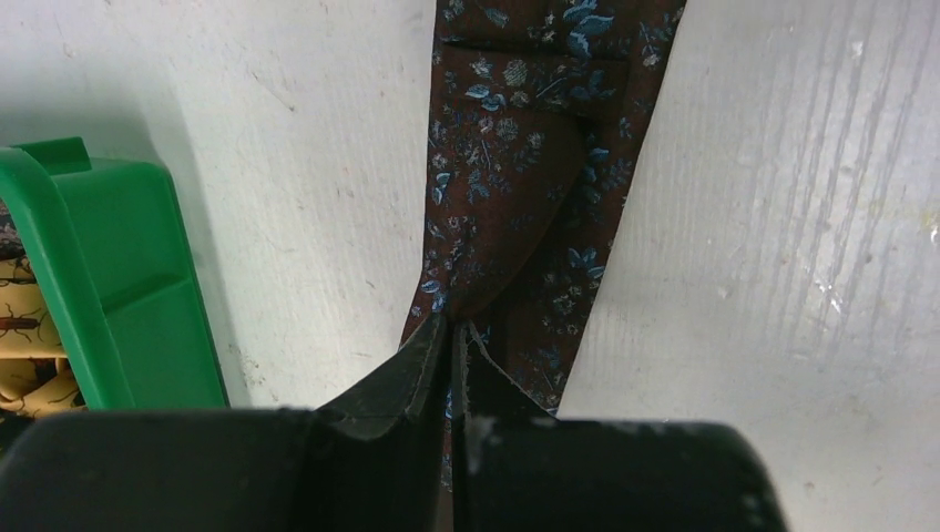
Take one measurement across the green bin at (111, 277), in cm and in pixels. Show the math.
Actual size: about 6.2 cm
Edges: (42, 295), (192, 257)
Size in the image = sqrt((192 - 42)^2 + (295 - 257)^2) = 155 px
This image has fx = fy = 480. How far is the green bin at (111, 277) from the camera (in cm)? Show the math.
Distance from the camera = focal length * actual size / size in the image = 480 * 6.2 / 155 = 19.2 cm
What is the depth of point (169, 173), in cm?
21.0
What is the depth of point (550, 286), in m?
0.158
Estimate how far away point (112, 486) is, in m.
0.030
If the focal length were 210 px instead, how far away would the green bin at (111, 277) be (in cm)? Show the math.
Distance from the camera = focal length * actual size / size in the image = 210 * 6.2 / 155 = 8.4 cm
